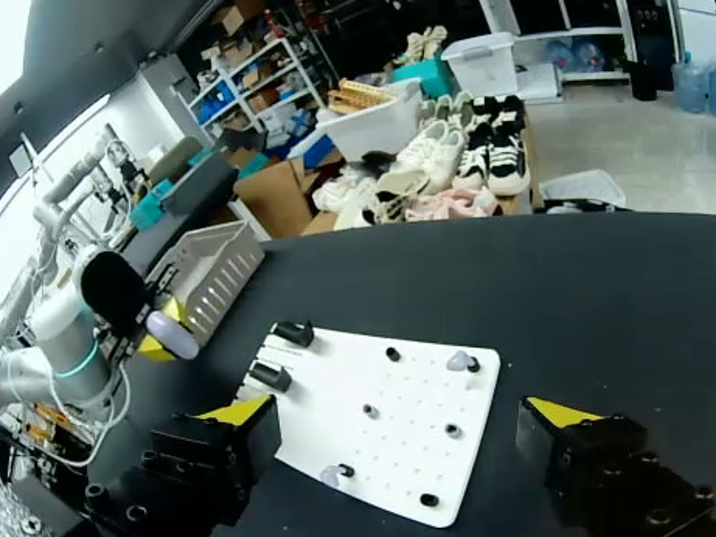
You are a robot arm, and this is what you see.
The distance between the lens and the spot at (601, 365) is 0.20 m.
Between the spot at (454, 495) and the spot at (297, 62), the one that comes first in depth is the spot at (454, 495).
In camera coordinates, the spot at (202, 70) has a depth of 3.96 m.
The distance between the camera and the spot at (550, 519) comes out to 0.15 m.
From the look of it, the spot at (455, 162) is 0.92 m from the camera.
